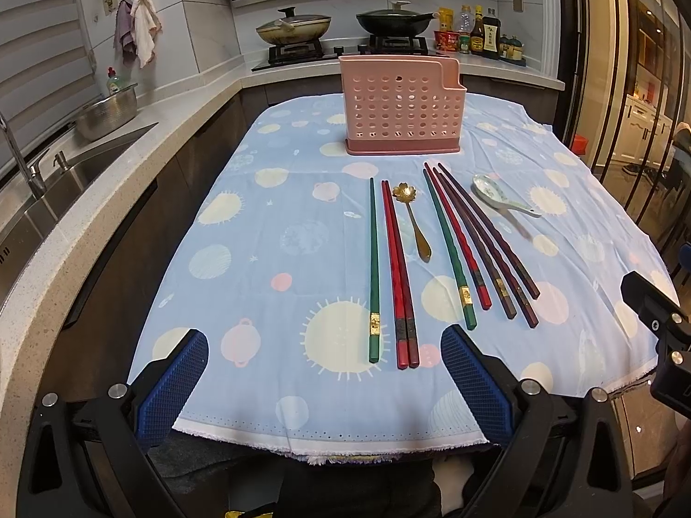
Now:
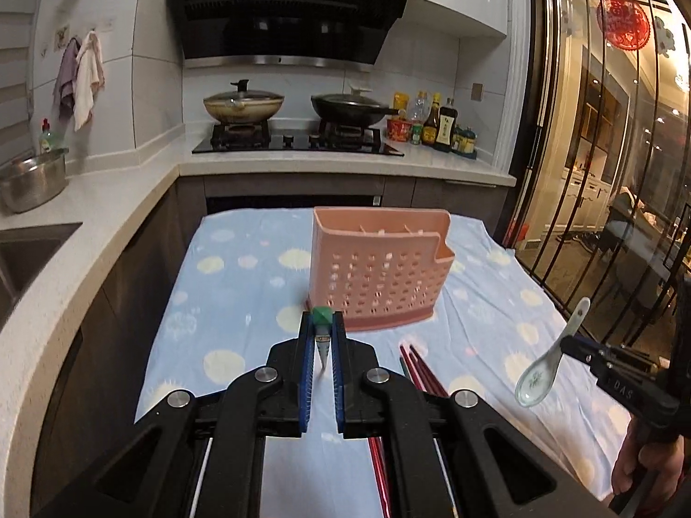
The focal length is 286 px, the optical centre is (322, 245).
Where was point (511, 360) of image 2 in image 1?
[537, 190]
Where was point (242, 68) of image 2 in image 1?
[288, 0]
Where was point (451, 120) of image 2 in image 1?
[495, 29]
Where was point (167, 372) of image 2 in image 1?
[225, 186]
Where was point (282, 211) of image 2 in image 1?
[333, 95]
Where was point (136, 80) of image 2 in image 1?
[190, 19]
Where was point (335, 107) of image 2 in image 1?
[378, 19]
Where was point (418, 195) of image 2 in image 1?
hidden
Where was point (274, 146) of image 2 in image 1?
[327, 57]
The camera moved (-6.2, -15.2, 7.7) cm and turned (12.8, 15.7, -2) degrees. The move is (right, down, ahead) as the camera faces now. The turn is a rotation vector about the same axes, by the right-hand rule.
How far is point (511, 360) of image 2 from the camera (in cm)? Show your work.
In image 1: (537, 190)
Lens distortion: too large to triangulate
Estimated depth: about 31.9 cm
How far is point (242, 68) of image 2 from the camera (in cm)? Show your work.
In image 1: (288, 0)
Lens distortion: too large to triangulate
Estimated depth: about 112.2 cm
